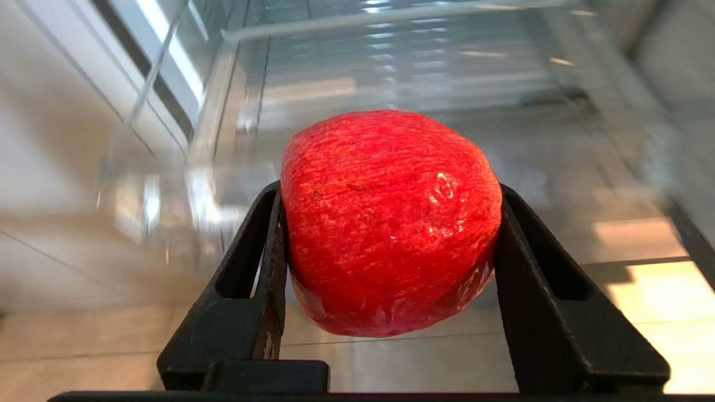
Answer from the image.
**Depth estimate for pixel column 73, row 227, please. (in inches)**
roughly 28.1 inches

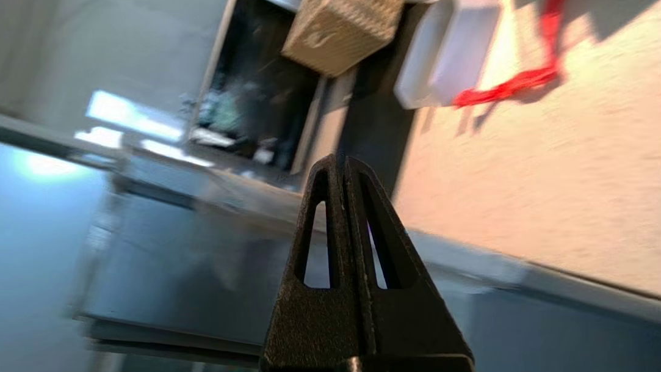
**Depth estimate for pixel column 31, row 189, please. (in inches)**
roughly 22.8 inches

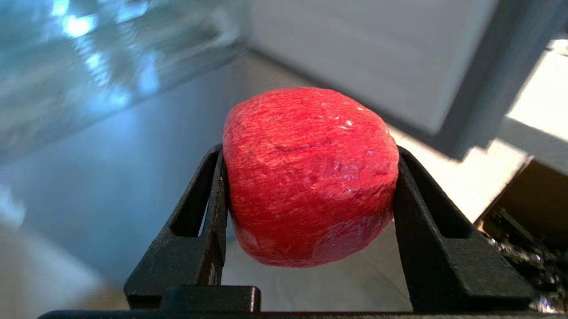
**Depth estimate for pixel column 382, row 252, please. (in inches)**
roughly 44.4 inches

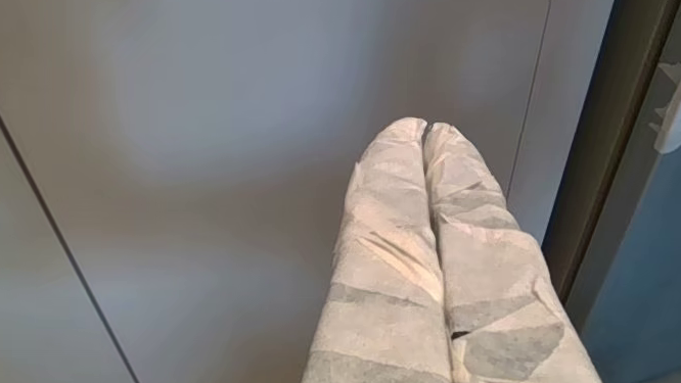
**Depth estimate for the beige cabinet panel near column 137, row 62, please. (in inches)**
roughly 19.7 inches

